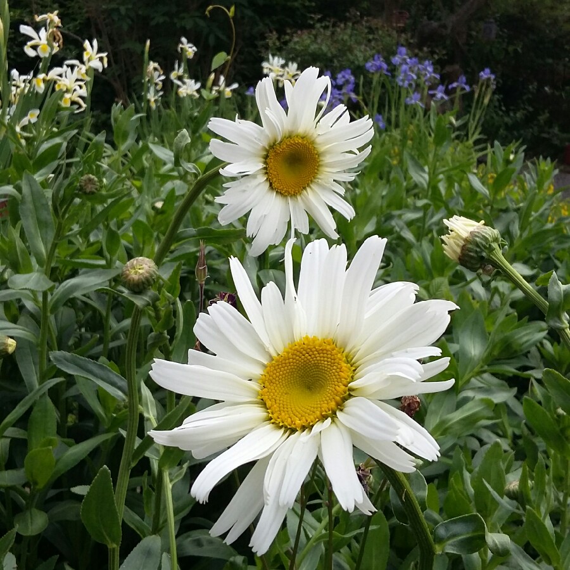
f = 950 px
Could you tell me how far apart the green stem seen at column 182, row 213 and the yellow disc floret seen at column 306, row 383 really are? Tell me briefly. Answer: Straight line: 103 millimetres.
Depth estimate for the leucanthemum x superbum flower seen at column 307, row 385, please. Tell me briefly. Answer: 304 millimetres, roughly.
Estimate the real-world distance between the leucanthemum x superbum flower seen at column 307, row 385 and the point at column 269, row 205. Tell me briefly. Answer: I get 160 millimetres.
In terms of distance to the camera, which is greater: the white petal seen at column 359, row 289 or the green stem seen at column 182, row 213? Tell me briefly. Answer: The green stem is deeper.
What is the direct line distance between the point at column 472, row 354 and the white petal seen at column 359, row 289? Tell me briefly. Answer: 184 millimetres or so.
the point at column 335, row 321 or the point at column 53, row 296 nearer to camera
Tell me briefly. Answer: The closer one is the point at column 335, row 321.
Estimate the camera's range to the yellow disc floret seen at column 306, row 383. Tell me briefly. Answer: The depth is 304 millimetres.
